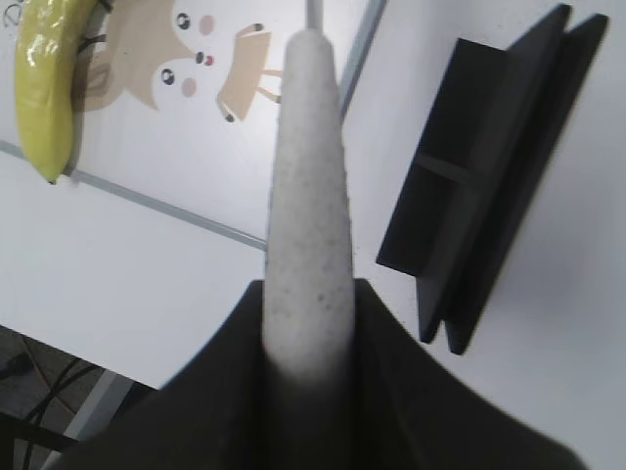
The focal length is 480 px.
Question: Going by depth from the camera, is the spot at pixel (258, 345) the nearer one relative to the spot at pixel (548, 53)? (Y/N)
Answer: Y

Question: The spot at pixel (162, 97) vs the spot at pixel (32, 346), which is nearer the lens?
Answer: spot at pixel (162, 97)

Question: what depth is the spot at pixel (187, 174) at
I need it in inches. Leave out the unit.
Answer: 13.9

Question: How far off is the spot at pixel (162, 97) from the spot at pixel (385, 180)? I need it in inches. Leave out the unit.
Answer: 6.7

Question: how far the spot at pixel (187, 174) from the spot at pixel (548, 53)
I need it in inches. Leave out the unit.
Answer: 9.8

Question: Give me the range from the camera to the spot at pixel (120, 188). I need it in inches. Leave out the unit.
Answer: 14.4

Question: What's the depth to the spot at pixel (385, 180)? I need it in inches. Leave out the unit.
Answer: 13.1

Question: I'd like to know the distance between the spot at pixel (120, 188) and the spot at pixel (32, 346). I need it in inches. Leave out the unit.
Answer: 50.7

